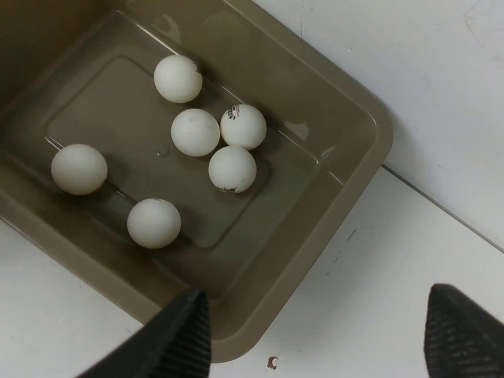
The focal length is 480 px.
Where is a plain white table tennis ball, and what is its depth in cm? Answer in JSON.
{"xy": [79, 169], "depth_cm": 37.7}
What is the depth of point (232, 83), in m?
0.445
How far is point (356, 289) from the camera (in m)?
0.426
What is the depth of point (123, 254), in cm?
37.3
